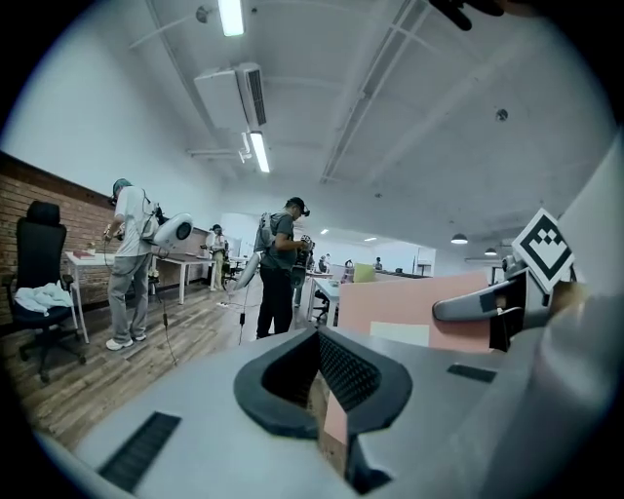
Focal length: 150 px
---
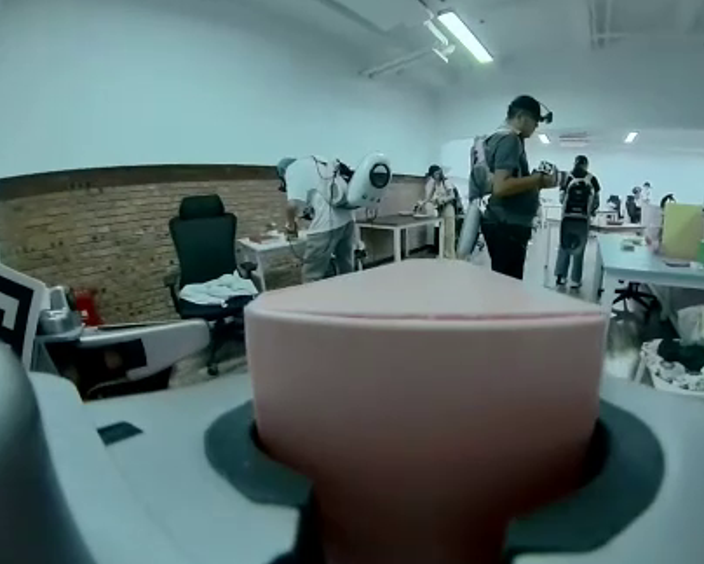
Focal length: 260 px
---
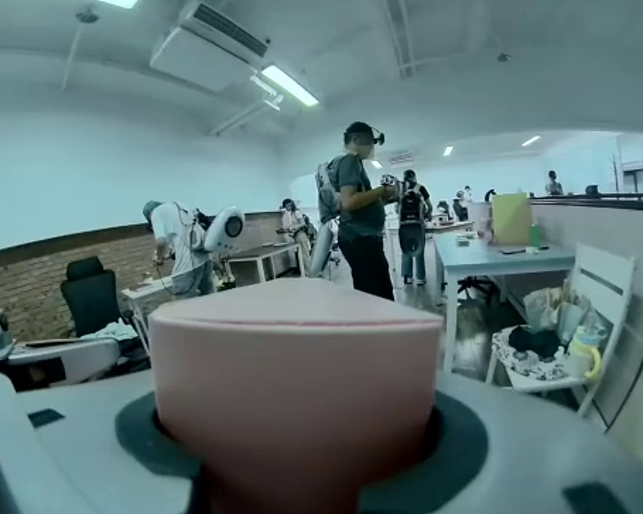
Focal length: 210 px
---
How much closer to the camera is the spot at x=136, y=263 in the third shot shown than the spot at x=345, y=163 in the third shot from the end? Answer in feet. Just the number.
4.7
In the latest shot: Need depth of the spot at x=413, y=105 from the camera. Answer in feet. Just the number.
10.3
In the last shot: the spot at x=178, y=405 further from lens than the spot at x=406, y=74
No.
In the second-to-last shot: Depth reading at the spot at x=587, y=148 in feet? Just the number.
11.5
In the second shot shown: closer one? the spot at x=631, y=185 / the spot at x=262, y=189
spot at x=262, y=189
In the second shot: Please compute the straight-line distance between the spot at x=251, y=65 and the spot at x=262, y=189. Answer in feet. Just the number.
4.2
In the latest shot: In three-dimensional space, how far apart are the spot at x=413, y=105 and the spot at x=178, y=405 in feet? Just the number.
14.6
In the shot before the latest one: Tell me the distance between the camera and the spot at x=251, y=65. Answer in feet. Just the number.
7.1
